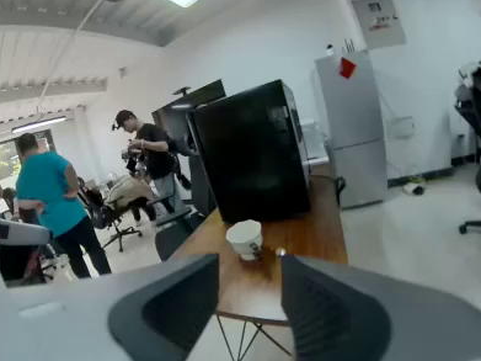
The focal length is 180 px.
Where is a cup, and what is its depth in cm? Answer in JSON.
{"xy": [242, 234], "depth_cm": 54.1}
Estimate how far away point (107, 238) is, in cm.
264.1
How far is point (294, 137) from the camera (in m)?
0.561
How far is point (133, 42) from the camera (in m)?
1.996
